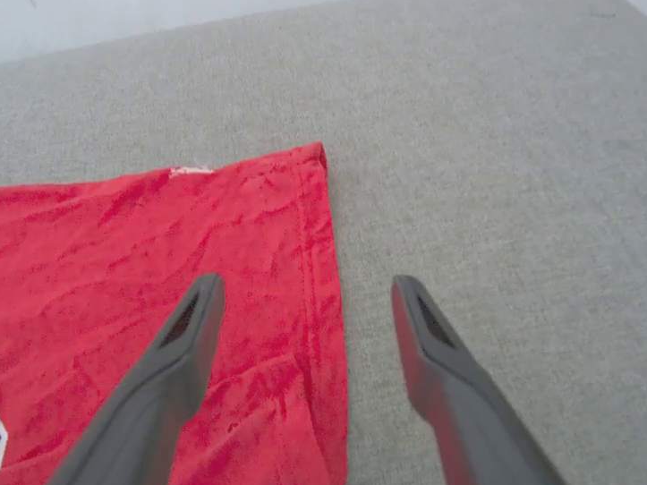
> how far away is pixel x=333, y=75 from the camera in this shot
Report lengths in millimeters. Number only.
310
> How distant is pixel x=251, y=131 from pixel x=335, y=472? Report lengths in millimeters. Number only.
197
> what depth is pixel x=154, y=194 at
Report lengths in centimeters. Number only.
24.7
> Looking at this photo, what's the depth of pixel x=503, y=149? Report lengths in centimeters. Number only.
26.0
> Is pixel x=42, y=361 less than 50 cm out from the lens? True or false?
true
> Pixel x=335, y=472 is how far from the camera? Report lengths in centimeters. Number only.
17.3
